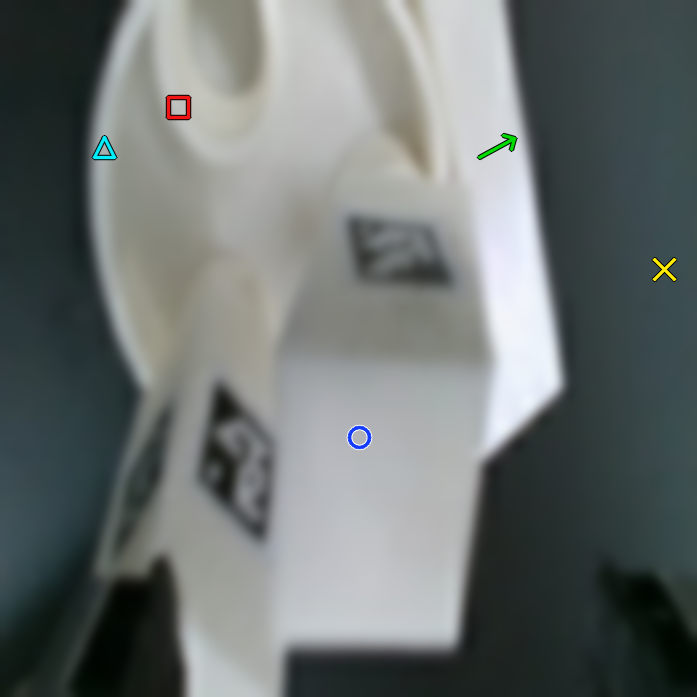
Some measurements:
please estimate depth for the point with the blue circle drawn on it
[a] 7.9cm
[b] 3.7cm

a

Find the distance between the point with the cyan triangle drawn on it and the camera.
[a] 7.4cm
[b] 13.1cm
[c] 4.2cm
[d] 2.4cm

b

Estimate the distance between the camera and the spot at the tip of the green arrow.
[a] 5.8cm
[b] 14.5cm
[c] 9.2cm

b

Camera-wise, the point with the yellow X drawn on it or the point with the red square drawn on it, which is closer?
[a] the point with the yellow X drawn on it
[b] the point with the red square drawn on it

b

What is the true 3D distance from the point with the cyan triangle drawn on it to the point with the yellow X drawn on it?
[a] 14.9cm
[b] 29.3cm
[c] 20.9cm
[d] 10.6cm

c

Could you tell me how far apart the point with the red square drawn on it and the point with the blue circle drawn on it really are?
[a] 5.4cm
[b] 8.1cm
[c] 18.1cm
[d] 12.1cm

b

